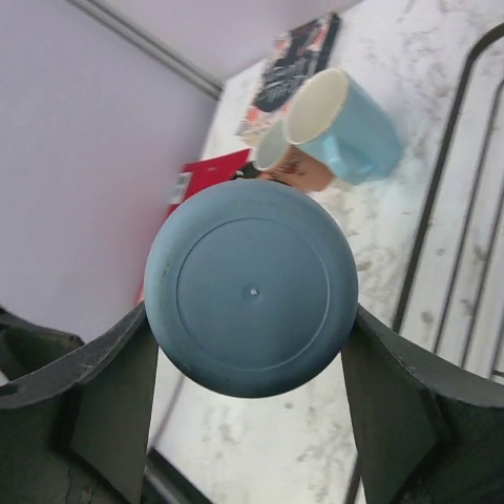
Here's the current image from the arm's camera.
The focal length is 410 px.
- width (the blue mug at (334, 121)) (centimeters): 8
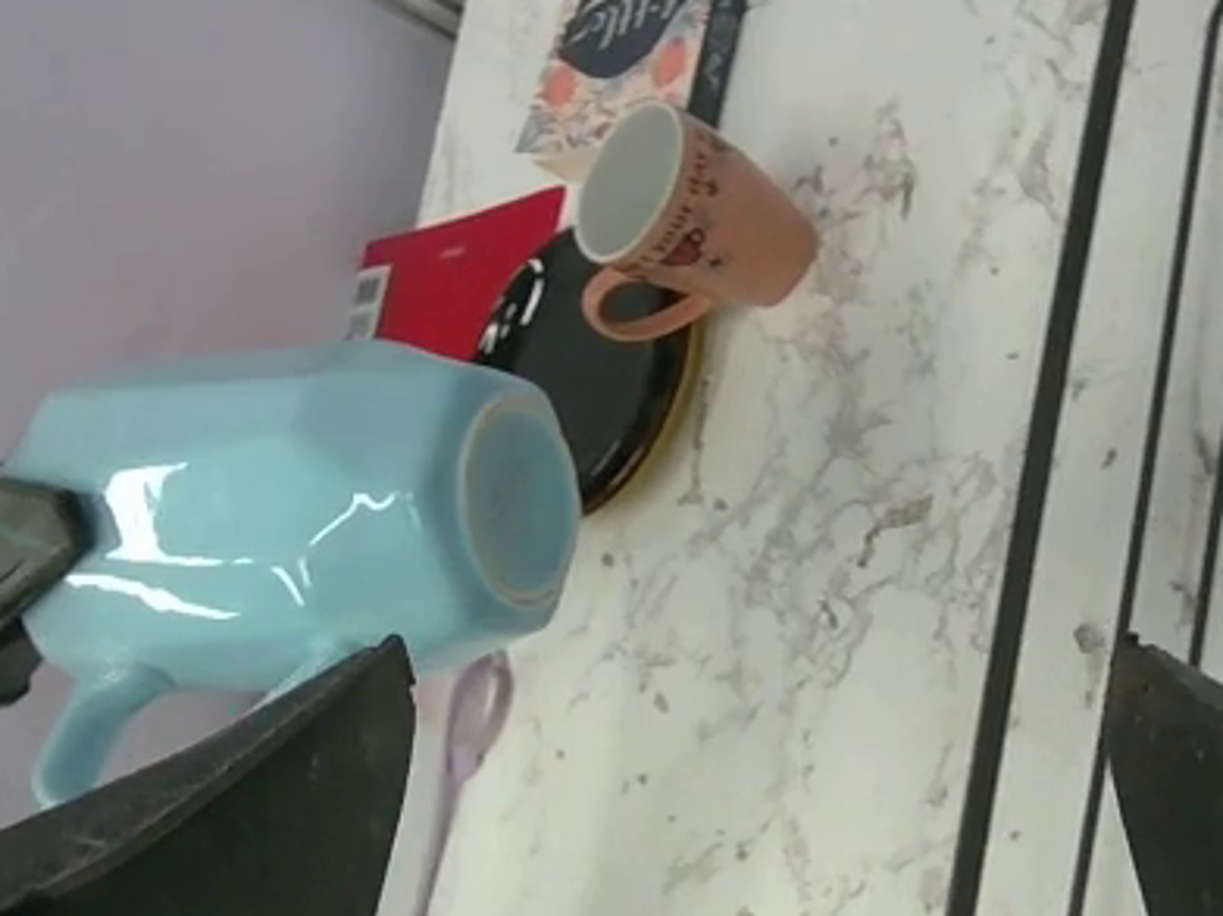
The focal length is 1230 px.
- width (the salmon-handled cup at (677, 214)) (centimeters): 10
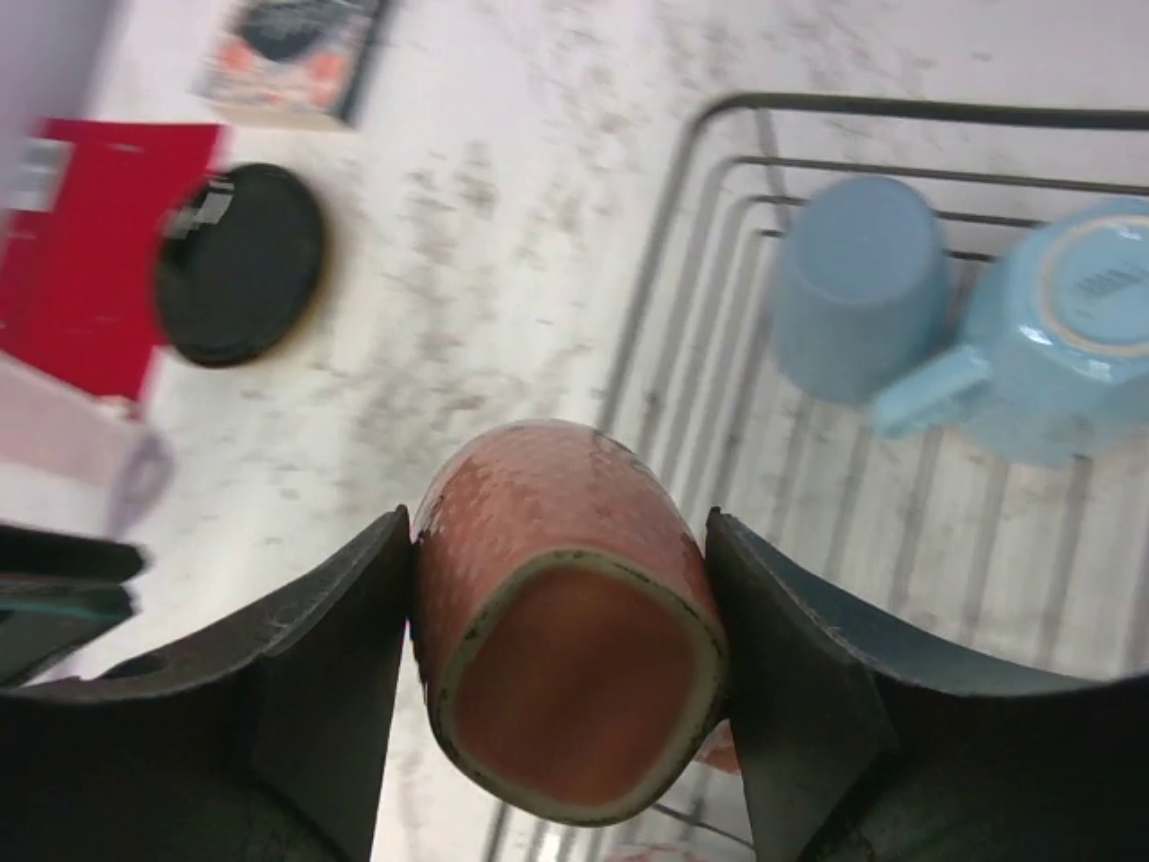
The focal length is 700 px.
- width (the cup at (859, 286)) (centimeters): 7
